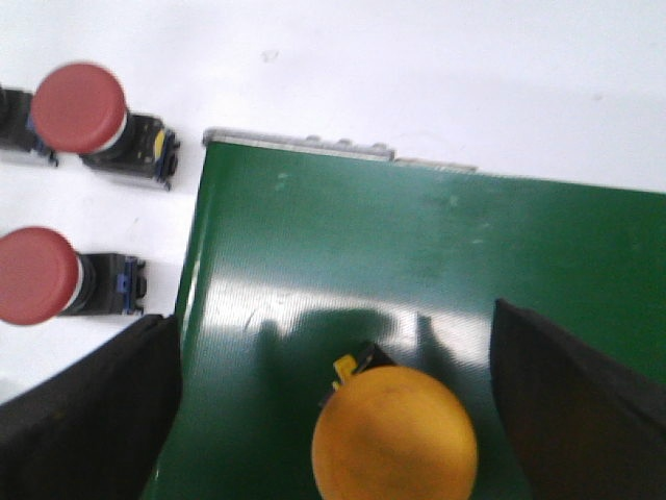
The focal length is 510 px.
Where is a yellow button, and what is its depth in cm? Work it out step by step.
Position in the image: (394, 443)
Edges: (316, 423), (470, 423)
Apparent size = 470 − 316 = 154 px
Real size ≈ 4.0 cm
Depth = focal length × real size ÷ apparent size = 510 × 4.0 ÷ 154 = 13.2 cm
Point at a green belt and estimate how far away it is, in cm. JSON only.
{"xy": [437, 271], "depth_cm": 19.8}
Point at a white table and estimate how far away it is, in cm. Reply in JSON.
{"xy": [416, 73], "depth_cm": 28.7}
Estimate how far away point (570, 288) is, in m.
0.194
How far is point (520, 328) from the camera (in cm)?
10.4
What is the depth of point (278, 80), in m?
0.290
